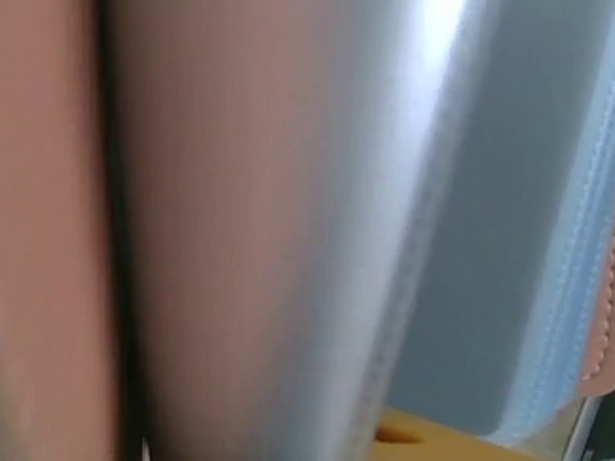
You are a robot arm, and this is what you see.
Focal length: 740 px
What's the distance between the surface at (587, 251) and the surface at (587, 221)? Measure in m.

0.005 m

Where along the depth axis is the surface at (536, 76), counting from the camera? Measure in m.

0.094 m

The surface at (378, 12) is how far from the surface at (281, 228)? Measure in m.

0.018 m

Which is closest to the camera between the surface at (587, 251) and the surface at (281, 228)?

the surface at (281, 228)

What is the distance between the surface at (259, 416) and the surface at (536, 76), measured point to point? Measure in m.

0.056 m

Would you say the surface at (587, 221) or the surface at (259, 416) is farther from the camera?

the surface at (587, 221)

